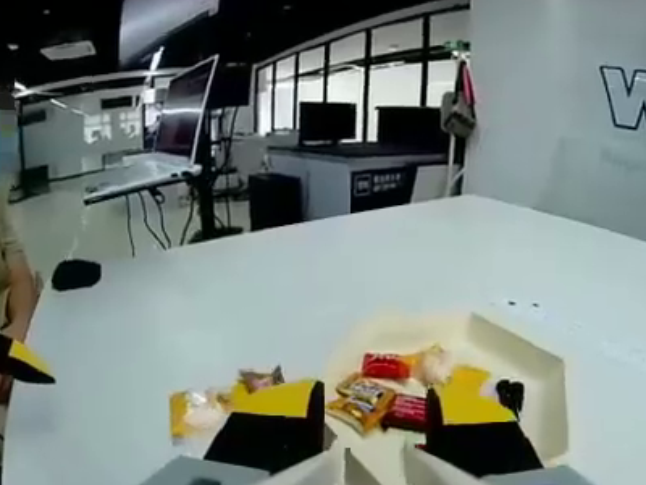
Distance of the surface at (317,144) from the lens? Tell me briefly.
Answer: About 2.83 m from the camera.
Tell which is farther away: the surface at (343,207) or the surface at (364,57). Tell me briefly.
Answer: The surface at (364,57) is deeper.
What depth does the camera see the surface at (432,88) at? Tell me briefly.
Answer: Estimated at 3.16 m.
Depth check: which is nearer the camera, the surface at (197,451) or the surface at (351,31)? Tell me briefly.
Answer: The surface at (197,451) is the nearer one.
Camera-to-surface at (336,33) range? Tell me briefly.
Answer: Maybe 3.98 m.
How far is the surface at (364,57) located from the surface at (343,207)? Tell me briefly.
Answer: 2.61 m or so.
